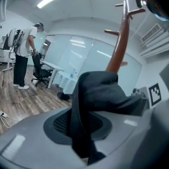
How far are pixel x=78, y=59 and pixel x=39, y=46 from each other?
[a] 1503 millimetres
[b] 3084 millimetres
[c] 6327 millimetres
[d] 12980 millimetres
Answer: b
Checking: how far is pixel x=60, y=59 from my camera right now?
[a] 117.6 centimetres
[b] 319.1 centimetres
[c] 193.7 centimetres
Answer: c
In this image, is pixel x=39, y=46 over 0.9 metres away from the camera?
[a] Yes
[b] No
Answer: a
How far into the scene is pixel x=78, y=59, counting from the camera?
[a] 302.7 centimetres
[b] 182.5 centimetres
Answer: b
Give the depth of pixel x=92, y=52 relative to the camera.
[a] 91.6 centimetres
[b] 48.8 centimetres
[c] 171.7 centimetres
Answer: c
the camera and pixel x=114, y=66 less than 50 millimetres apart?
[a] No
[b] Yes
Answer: a
